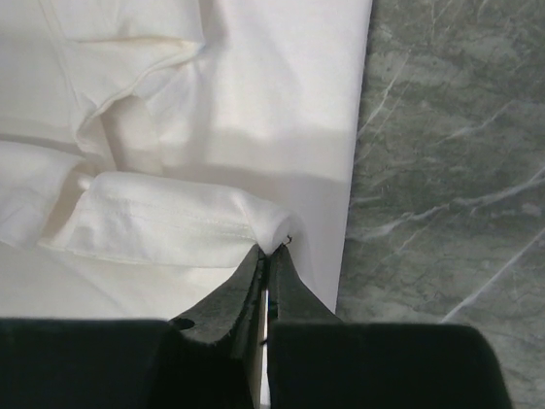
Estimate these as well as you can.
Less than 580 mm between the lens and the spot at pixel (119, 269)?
Yes.

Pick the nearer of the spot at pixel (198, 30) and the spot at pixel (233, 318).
spot at pixel (233, 318)

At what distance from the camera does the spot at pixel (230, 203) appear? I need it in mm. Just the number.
157

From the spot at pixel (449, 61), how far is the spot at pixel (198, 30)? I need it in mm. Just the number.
106

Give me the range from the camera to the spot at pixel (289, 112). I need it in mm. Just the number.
177

